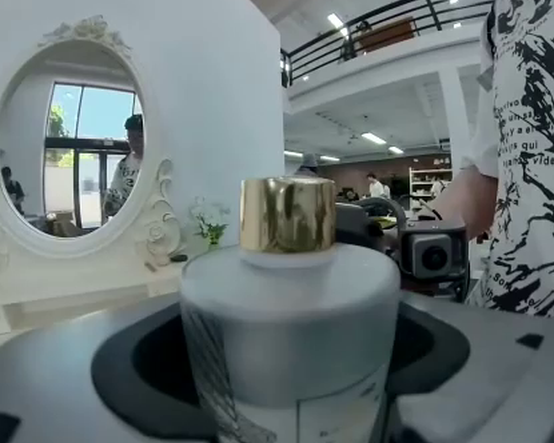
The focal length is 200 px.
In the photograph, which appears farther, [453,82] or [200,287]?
[453,82]

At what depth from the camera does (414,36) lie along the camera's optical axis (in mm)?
1579

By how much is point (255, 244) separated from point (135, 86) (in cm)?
71.2

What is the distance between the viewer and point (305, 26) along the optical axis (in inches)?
126.78

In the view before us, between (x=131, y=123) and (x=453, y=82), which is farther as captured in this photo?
(x=453, y=82)

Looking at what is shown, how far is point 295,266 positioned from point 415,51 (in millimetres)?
2790

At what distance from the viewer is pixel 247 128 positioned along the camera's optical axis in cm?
81.5

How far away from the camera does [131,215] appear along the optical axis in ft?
1.692

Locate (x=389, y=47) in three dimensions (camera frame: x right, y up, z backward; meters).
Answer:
(1.345, 2.054, -1.661)

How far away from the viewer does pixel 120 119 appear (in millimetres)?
491

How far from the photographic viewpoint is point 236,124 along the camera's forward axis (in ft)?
2.517

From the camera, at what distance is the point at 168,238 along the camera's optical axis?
0.597m

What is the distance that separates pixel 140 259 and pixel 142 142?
0.359 m

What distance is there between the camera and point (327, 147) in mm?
4111

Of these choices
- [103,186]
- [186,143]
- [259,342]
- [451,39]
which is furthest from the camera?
[451,39]

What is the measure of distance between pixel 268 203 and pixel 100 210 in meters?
0.664

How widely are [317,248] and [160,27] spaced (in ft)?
2.881

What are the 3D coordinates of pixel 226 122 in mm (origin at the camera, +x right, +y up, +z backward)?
(-207, 391, -728)

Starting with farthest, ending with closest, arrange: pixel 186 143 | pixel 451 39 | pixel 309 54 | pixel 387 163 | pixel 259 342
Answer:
pixel 387 163, pixel 309 54, pixel 451 39, pixel 186 143, pixel 259 342

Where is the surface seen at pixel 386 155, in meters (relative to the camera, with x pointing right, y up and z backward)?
(2.587, 1.511, -4.185)

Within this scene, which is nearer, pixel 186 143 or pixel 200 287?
pixel 200 287

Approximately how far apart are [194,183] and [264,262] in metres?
0.665

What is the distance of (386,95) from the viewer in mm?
2252
